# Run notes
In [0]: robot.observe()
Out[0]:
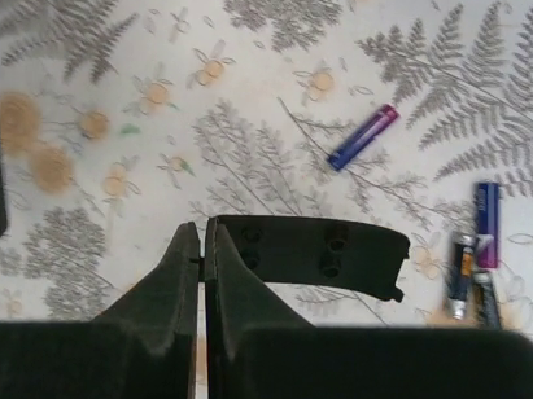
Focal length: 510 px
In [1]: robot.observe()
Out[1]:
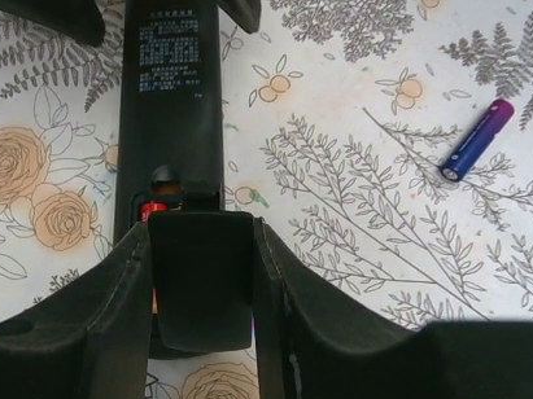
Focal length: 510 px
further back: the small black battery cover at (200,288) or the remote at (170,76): remote
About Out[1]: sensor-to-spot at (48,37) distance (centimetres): 25
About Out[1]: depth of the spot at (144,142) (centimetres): 21
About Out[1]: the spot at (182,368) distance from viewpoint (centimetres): 20
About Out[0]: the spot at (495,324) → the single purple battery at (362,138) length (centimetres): 11
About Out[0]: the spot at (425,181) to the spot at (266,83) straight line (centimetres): 10
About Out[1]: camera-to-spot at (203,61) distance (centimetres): 23
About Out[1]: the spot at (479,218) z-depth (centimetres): 22
